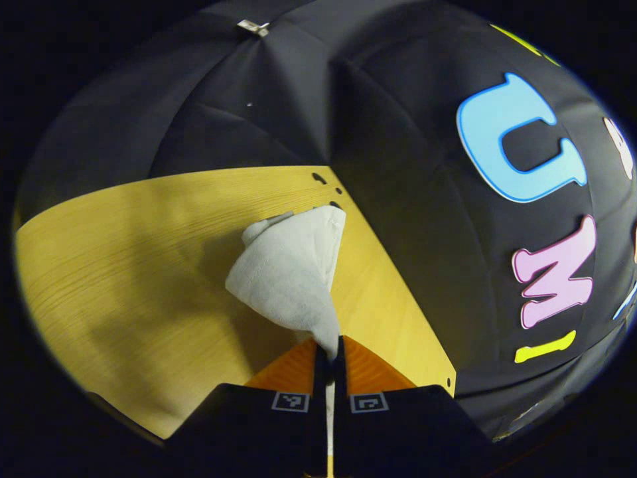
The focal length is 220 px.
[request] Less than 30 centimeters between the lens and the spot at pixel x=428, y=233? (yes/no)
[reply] No
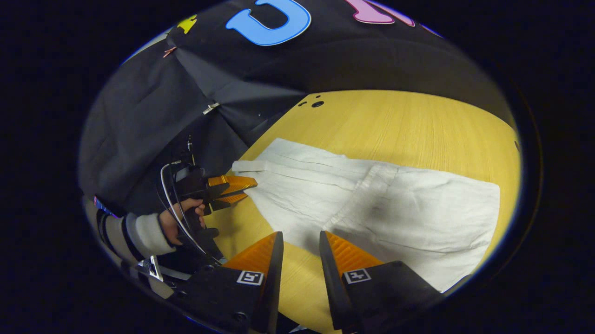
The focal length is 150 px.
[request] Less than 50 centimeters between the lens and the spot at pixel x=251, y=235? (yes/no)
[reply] Yes
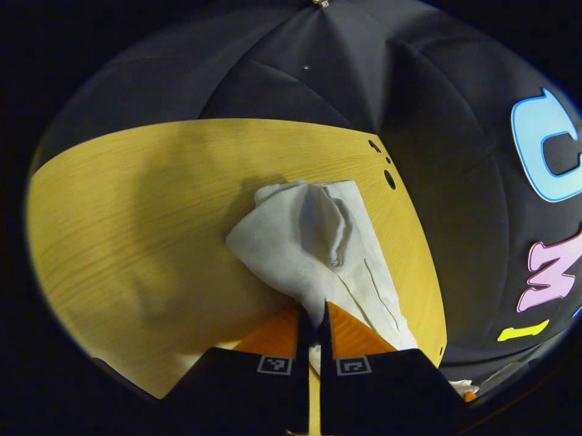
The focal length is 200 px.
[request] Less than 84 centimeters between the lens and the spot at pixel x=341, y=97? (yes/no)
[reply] Yes
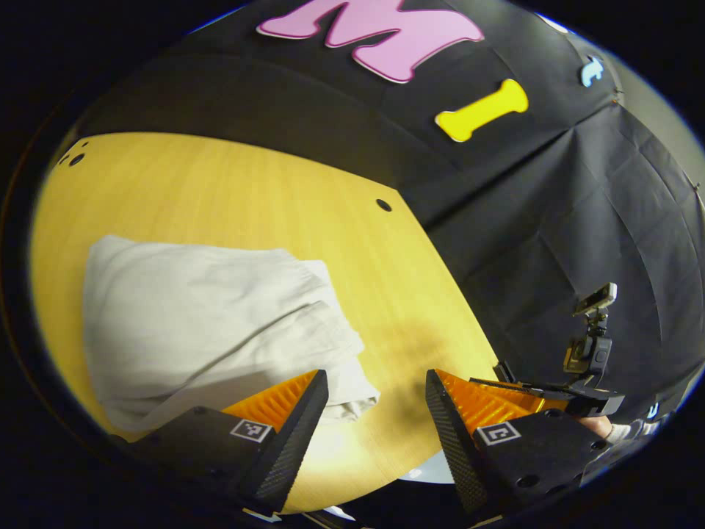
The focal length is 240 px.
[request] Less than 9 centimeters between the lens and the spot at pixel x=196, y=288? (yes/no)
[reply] No
